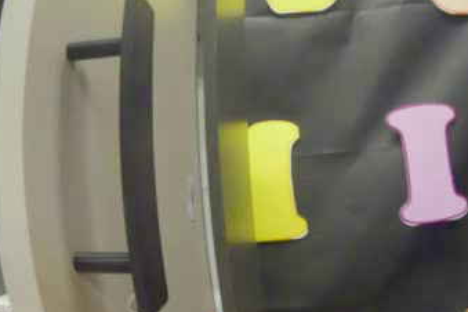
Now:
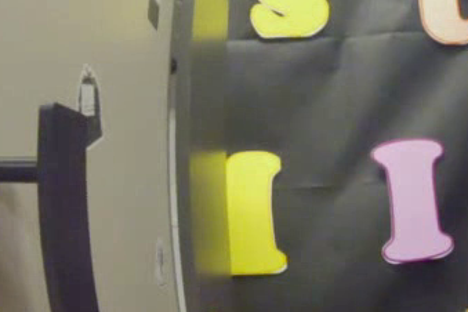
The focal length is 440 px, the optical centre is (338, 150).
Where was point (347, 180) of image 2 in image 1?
[363, 145]
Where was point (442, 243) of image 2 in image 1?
[458, 205]
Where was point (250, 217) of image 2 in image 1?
[271, 184]
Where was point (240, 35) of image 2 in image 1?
[256, 11]
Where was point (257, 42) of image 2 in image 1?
[272, 17]
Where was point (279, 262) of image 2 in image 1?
[300, 228]
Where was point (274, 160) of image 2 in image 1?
[292, 129]
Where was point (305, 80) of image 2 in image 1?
[319, 52]
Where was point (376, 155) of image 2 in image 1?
[390, 120]
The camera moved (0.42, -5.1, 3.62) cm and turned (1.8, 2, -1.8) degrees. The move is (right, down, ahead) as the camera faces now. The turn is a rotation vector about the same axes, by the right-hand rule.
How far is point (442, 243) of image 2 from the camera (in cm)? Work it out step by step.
In image 1: (458, 205)
Lens distortion: too large to triangulate
Depth by eye ~ 90.6 cm
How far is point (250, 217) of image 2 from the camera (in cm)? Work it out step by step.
In image 1: (271, 184)
Lens distortion: too large to triangulate
Depth by eye ~ 91.6 cm
